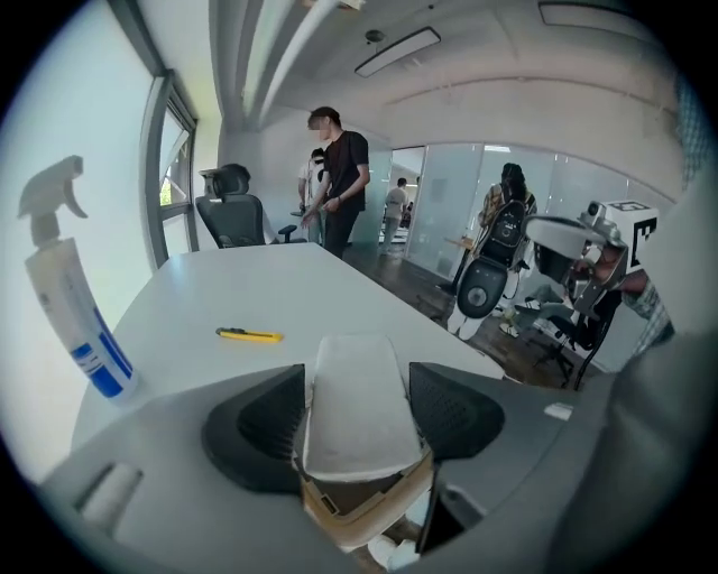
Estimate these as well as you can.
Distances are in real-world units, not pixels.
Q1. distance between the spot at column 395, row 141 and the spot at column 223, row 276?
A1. Roughly 13.6ft

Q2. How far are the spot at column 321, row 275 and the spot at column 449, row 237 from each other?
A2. Roughly 9.6ft

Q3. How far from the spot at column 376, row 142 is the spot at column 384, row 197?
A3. Roughly 3.9ft

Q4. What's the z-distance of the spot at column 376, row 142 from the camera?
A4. Roughly 9.5ft

